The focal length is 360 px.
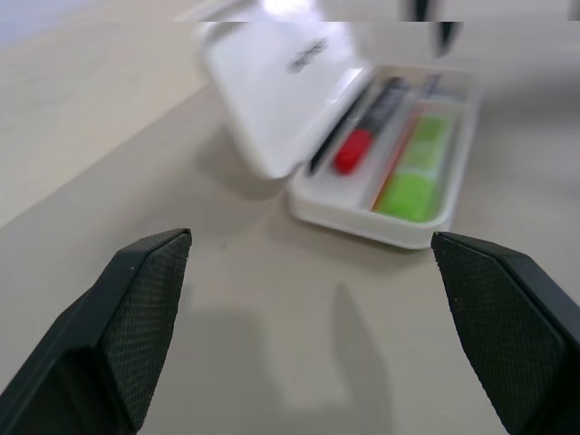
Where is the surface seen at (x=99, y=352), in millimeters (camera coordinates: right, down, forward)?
(-30, 21, 56)

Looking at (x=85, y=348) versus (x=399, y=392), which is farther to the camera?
(x=399, y=392)

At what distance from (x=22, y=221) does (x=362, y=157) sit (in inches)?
7.67

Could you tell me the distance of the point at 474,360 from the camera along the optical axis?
8.0cm

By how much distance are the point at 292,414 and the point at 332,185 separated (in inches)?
4.51

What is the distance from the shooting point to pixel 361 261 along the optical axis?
162 millimetres

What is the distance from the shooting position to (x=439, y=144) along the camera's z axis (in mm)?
209

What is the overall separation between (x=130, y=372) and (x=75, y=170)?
19.7 centimetres

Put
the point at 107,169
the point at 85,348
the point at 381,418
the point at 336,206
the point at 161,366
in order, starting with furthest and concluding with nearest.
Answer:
the point at 107,169, the point at 336,206, the point at 381,418, the point at 161,366, the point at 85,348

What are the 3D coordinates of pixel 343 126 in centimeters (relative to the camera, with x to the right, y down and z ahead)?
(3.4, -5.9, 22.5)

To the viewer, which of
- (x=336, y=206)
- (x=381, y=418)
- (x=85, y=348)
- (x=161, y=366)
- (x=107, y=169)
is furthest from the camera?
(x=107, y=169)

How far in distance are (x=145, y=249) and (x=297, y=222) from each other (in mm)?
110

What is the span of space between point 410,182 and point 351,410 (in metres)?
0.12

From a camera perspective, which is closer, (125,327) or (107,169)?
(125,327)

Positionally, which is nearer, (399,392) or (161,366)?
(161,366)

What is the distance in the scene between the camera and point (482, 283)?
0.08 m

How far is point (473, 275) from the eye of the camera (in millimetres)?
81

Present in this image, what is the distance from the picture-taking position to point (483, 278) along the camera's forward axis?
0.08 m

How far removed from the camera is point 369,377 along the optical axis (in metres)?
0.12

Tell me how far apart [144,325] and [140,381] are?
0.035 feet

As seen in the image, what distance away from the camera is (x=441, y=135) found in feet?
0.71

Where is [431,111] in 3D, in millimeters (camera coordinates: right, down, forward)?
(95, -72, 236)

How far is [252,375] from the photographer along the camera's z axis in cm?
12.5
